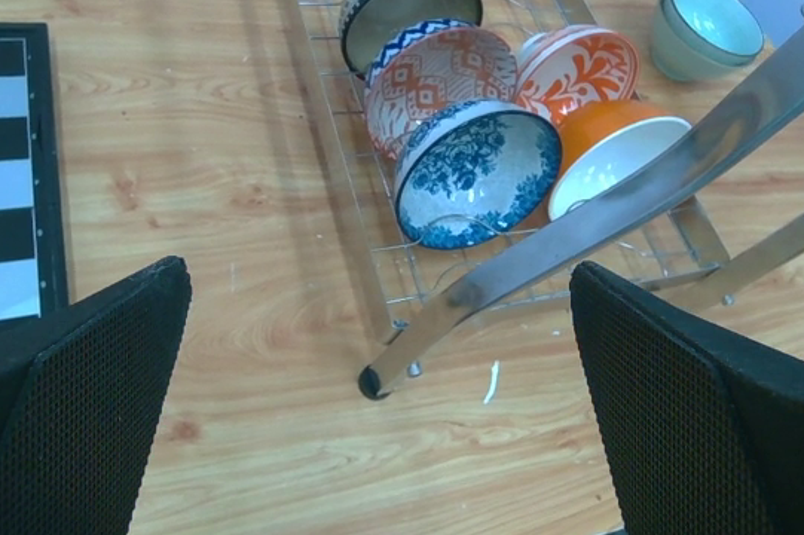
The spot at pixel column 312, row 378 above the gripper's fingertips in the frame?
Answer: No.
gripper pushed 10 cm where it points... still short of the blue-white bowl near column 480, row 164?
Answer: yes
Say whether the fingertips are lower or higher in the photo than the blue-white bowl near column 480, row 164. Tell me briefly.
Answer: The fingertips are lower in the photo.
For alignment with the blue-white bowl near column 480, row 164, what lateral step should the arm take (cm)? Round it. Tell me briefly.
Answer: Something like 7 cm right.
